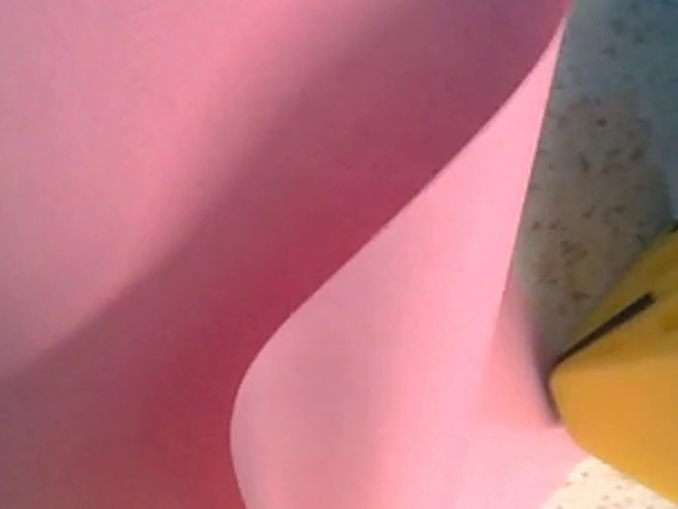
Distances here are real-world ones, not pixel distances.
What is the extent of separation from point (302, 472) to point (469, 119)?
6.2 centimetres

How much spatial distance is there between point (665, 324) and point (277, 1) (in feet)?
0.247

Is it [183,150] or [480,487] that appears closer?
[183,150]

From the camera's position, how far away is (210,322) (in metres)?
0.118

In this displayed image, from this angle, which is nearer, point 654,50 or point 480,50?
point 480,50

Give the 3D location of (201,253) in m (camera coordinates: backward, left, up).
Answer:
(-0.117, 0.019, 0.000)

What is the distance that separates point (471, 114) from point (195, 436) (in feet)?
0.221

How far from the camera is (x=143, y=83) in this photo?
112 mm

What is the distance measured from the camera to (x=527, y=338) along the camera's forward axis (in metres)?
0.153

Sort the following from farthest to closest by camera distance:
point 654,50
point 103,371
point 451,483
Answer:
point 654,50 > point 451,483 > point 103,371

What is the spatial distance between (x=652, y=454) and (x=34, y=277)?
3.82 inches

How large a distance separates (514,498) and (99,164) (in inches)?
3.60

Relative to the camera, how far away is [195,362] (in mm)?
117

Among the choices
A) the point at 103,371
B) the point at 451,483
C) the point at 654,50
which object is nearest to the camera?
the point at 103,371

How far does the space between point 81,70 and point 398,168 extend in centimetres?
5.0

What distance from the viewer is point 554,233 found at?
15.7 cm

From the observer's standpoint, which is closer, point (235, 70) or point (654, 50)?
point (235, 70)

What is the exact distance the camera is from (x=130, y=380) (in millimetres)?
111

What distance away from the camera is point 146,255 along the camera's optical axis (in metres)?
0.112

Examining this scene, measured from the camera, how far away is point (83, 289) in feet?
0.352

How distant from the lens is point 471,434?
146 mm

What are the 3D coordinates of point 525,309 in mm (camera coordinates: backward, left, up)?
(-153, -32, -10)

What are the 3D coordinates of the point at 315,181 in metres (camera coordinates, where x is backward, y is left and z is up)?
(-0.128, 0.004, 0.010)
